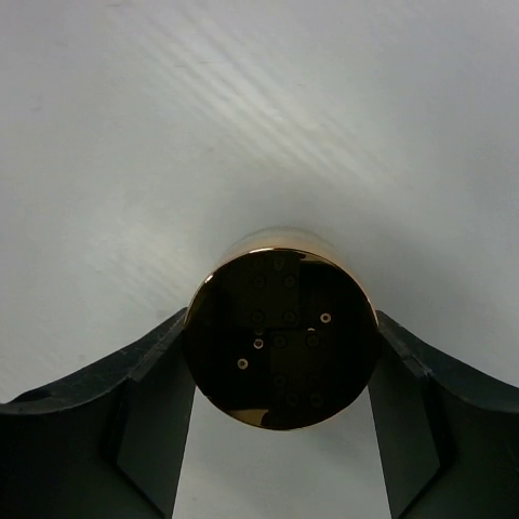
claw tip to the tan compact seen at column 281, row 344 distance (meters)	0.033
